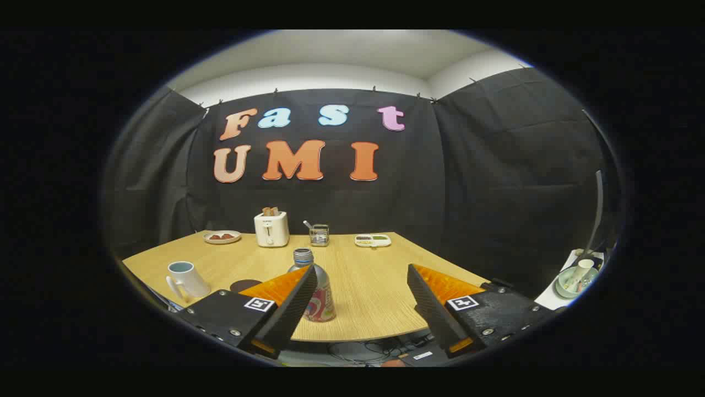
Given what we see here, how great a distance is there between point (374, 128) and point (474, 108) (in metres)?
0.662

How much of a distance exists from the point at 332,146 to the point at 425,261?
34.02 inches

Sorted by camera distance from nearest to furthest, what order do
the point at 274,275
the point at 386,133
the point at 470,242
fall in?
1. the point at 274,275
2. the point at 470,242
3. the point at 386,133

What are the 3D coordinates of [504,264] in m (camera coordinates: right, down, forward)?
(0.659, 0.345, 0.622)

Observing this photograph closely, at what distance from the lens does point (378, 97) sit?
1006 millimetres

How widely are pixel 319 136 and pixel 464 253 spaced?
45.94 inches

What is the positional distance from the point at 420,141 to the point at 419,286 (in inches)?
44.69

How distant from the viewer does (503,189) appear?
26.56 inches

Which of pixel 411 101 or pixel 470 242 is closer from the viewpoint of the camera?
pixel 470 242

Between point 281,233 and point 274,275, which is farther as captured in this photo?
point 281,233

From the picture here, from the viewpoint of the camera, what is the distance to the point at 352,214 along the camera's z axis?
1.017m

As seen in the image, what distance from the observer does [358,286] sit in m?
0.351

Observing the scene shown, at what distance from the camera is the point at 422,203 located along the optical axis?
1026 millimetres

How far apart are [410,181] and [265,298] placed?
1.033 m

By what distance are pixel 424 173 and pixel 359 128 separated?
0.513 m

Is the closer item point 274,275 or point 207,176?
point 274,275

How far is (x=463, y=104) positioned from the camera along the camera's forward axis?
0.784 meters

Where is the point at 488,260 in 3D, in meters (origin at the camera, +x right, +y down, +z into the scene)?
(0.620, 0.336, 0.717)

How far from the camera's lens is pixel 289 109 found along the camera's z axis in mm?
928

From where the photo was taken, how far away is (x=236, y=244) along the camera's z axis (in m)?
0.633

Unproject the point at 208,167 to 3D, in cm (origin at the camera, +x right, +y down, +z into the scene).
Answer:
(-107.8, -37.2, 90.6)

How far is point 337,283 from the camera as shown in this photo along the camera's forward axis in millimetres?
365

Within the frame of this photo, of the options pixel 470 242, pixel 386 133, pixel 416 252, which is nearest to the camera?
pixel 416 252
